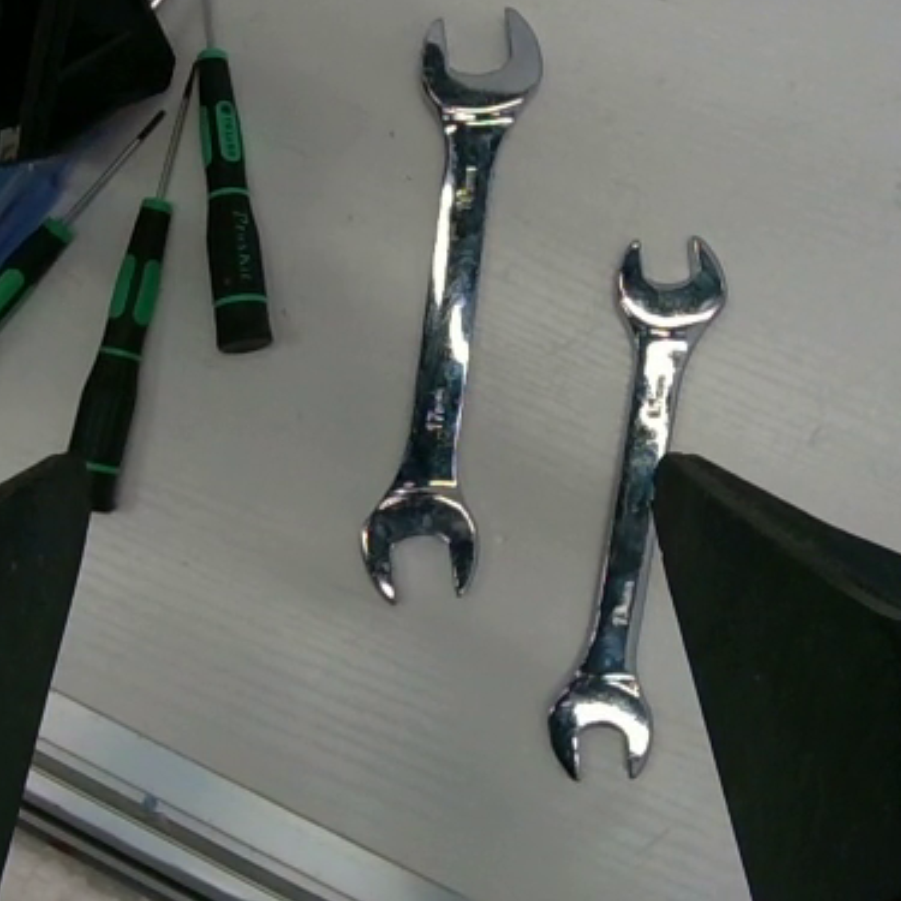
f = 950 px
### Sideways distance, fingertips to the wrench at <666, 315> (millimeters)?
89 to the right

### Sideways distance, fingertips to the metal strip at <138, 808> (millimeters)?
69 to the left

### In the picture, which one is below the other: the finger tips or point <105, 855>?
point <105, 855>

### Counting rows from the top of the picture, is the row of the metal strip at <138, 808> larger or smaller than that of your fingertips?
larger

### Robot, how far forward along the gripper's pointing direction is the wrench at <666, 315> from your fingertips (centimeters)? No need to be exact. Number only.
11

